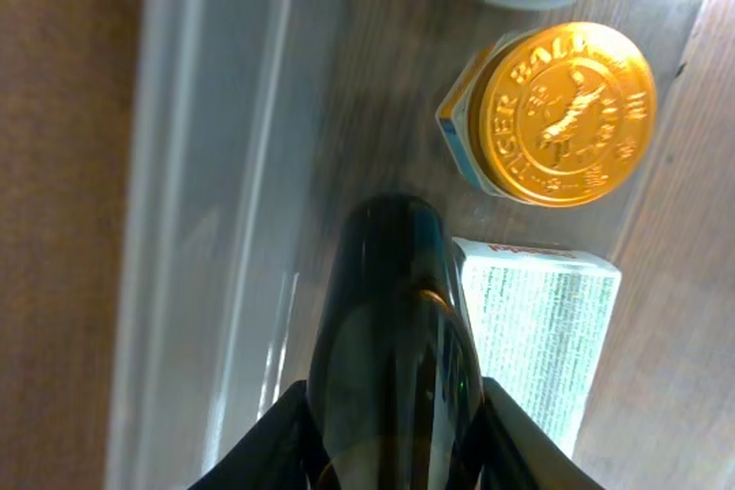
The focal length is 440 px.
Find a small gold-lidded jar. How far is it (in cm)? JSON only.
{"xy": [547, 109], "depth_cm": 9.1}
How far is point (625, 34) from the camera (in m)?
0.14
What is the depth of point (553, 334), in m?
0.14
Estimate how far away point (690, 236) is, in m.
0.16
